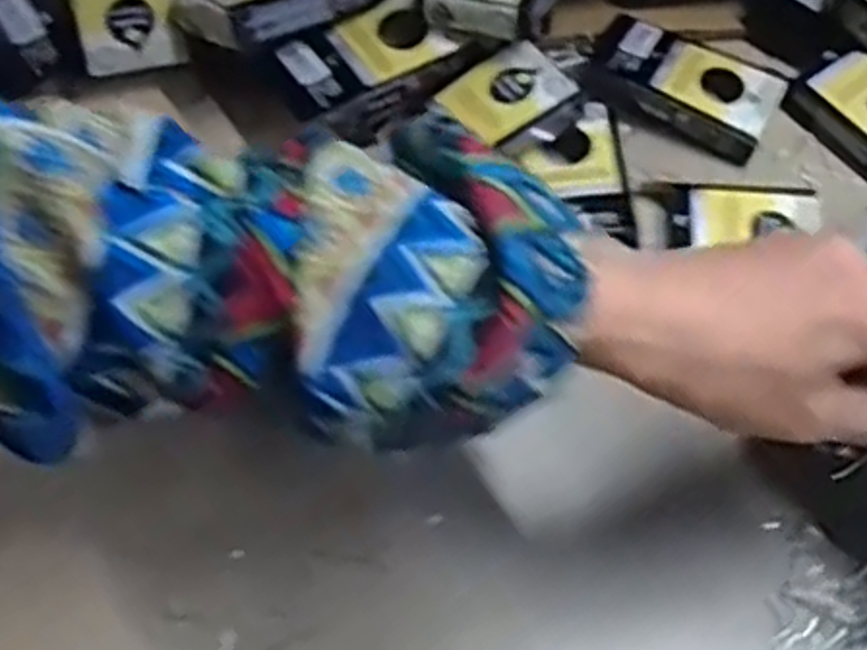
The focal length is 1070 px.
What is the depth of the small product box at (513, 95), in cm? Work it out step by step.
Opposite edges: (429, 112), (578, 84)
Actual size ≈ 7.3 cm
Apparent size = √((578 − 429)² + (112 − 84)²) = 152 px
Depth = focal length × actual size / apparent size = 1070 × 7.3 / 152 = 51.4 cm
